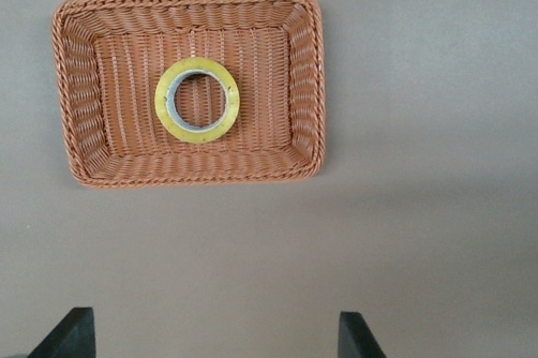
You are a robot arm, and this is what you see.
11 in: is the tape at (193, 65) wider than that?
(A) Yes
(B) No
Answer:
B
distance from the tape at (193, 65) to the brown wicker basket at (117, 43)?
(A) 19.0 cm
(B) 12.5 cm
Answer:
B
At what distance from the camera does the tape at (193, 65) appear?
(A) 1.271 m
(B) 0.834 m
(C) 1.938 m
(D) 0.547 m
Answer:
D
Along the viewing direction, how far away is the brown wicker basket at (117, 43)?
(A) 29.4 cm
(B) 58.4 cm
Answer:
B
